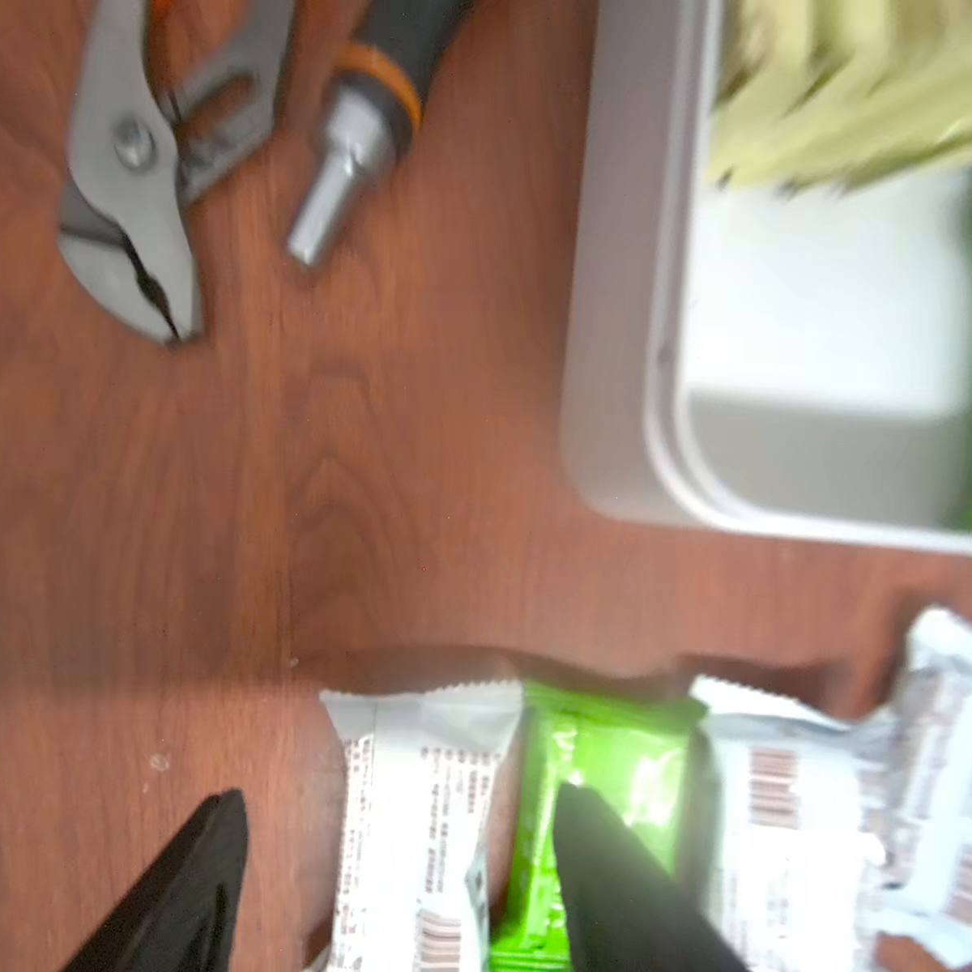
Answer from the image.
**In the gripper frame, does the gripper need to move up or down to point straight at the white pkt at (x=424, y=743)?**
For pointing at the white pkt at (x=424, y=743), the required vertical shift in gripper coordinates is down.

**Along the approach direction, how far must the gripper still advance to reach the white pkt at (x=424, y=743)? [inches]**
Only counting the approach direction, the white pkt at (x=424, y=743) is forward of the fingertip plane by 1.4 inches.

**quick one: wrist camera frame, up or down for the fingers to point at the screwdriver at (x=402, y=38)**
In the gripper's camera frame, the direction toward the screwdriver is up.

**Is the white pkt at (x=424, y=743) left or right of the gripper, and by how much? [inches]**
Compared with the fingertips, the white pkt at (x=424, y=743) sits off to the side by 0.2 inches to the right.

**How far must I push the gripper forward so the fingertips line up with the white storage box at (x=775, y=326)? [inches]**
The axial distance from the jaws to the white storage box is 3.9 inches.

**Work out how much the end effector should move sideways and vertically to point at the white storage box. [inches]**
Lining up the fingers on the white storage box means moving them 4.2 inches to the right and 2.3 inches up.

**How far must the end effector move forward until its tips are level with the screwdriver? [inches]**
To be level with the screwdriver, the gripper must still advance 3.8 inches.

